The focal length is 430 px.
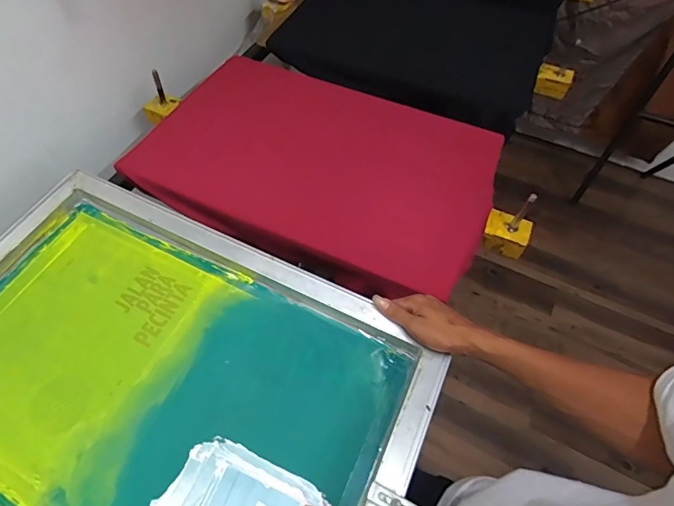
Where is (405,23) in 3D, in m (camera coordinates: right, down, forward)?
(0.193, -0.659, 1.255)

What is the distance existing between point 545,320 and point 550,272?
0.209 metres

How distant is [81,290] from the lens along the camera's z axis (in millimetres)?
595

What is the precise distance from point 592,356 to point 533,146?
1044 millimetres

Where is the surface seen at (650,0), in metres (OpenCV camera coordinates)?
(1.056, -0.859, 1.572)

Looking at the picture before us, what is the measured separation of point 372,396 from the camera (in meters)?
0.555

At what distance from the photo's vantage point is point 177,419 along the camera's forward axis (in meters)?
0.508

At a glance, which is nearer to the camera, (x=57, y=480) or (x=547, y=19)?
(x=57, y=480)

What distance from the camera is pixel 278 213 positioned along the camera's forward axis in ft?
2.285

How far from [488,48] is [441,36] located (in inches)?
5.28

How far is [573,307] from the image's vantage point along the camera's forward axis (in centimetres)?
169.7

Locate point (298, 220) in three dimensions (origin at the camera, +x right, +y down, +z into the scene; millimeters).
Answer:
(-65, -52, 693)

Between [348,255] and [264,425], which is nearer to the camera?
[264,425]

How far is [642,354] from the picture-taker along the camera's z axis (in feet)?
5.238

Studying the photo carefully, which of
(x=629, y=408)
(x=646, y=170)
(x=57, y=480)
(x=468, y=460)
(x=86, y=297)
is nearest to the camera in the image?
(x=629, y=408)

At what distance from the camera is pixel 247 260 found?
0.615 meters

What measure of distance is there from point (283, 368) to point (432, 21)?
1.080 metres

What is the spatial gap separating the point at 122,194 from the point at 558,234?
1.720 meters

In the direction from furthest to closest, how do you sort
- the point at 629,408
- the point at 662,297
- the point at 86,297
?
the point at 662,297 → the point at 86,297 → the point at 629,408

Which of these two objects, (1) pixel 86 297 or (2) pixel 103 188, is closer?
(1) pixel 86 297

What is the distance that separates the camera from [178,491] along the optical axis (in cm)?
47.1

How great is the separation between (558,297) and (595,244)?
32.3 centimetres

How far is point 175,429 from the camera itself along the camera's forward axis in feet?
1.646
